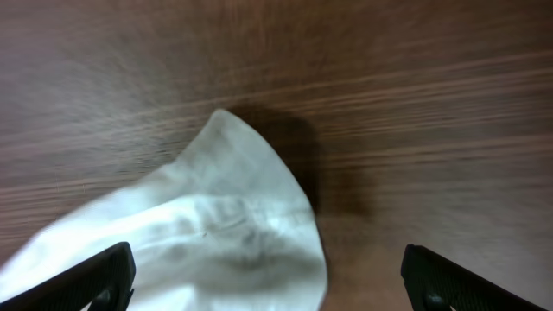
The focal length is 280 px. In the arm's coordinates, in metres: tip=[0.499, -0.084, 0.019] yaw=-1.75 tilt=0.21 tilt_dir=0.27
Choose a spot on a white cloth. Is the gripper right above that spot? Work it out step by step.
White cloth: at (212, 218)
Going straight down, the gripper lands at: (279, 225)
Offset right in the image ≈ -0.029 m
Offset up in the image ≈ 0.002 m
Image right, in the arm's axes = (cos(yaw), sin(yaw)) = (cos(-1.75), sin(-1.75)) = (-0.178, -0.984)
Image up, in the arm's axes = (-sin(yaw), cos(yaw)) = (0.984, -0.178)
Move = offset right × image right + offset up × image up = -0.029 × (-0.178, -0.984) + 0.002 × (0.984, -0.178) = (0.007, 0.028) m
Target = tip + move = (0.499, -0.084) + (0.007, 0.028) = (0.506, -0.056) m
Length of the move = √(0.007² + 0.028²) = 0.029 m
Lined up (within 0.02 m)? 0.029 ≥ 0.02, so no
